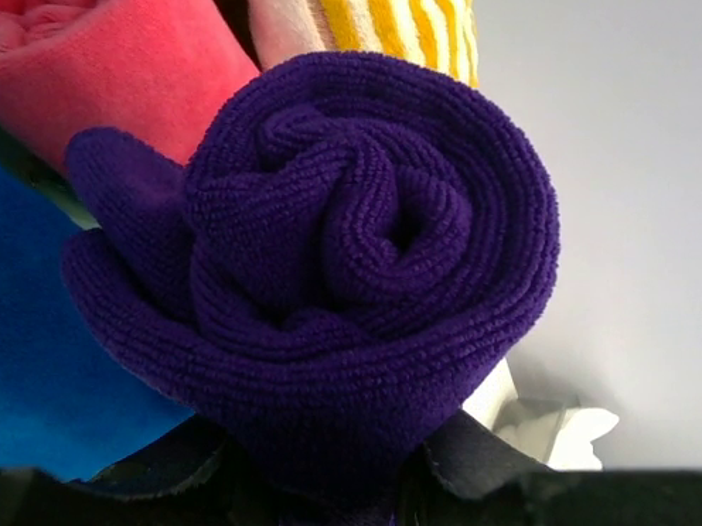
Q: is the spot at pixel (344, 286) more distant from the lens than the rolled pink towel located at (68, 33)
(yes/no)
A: No
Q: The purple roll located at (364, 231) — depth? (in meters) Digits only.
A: 0.08
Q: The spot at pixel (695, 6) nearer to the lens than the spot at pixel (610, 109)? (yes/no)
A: Yes
